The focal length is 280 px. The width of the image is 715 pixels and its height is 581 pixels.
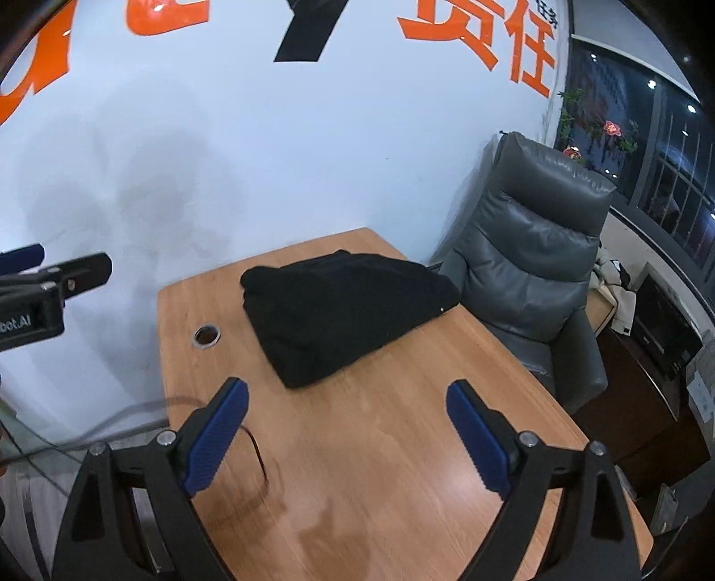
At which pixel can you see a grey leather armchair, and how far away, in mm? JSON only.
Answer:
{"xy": [532, 268], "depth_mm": 883}

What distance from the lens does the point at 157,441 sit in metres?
0.062

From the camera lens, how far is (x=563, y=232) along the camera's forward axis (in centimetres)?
76.5

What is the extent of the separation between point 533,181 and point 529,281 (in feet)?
1.235

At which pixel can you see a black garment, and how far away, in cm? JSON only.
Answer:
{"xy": [339, 313], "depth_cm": 41.6}

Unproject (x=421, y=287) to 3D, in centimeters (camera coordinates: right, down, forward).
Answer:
(13.1, -3.2, 48.0)

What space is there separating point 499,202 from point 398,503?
1009 mm

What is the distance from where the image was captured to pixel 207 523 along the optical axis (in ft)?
0.605

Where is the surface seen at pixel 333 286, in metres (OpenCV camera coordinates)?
(-0.024, -0.031, 0.463)

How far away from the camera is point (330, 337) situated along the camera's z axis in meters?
0.379

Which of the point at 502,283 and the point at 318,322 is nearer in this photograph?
the point at 318,322

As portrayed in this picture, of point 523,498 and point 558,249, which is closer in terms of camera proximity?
point 523,498

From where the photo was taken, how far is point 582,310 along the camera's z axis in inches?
28.24

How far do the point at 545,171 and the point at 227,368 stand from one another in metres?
1.089

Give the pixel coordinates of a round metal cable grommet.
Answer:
[207, 336]

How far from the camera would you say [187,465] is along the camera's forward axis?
0.057 metres

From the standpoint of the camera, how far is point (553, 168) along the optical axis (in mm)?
676

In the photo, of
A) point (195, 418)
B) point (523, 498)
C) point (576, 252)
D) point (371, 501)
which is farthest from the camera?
point (576, 252)

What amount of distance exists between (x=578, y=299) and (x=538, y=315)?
0.597ft

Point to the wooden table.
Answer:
[402,447]

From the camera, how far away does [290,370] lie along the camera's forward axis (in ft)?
1.101
